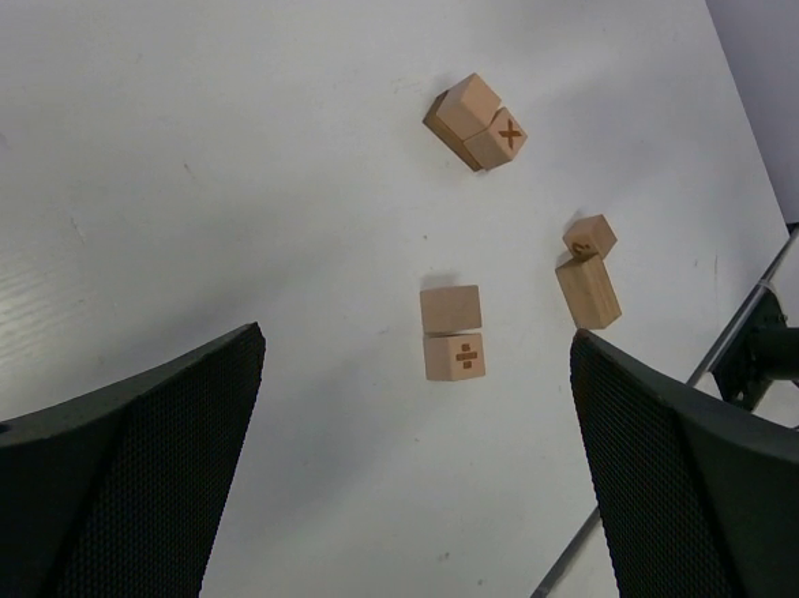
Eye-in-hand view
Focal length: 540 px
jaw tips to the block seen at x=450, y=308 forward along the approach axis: 13 cm
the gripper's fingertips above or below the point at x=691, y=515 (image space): above
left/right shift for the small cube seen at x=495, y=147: right: 5 cm
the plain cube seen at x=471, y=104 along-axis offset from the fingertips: 25 cm
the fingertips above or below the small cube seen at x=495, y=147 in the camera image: below
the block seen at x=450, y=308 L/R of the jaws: right
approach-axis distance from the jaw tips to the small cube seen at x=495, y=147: 24 cm
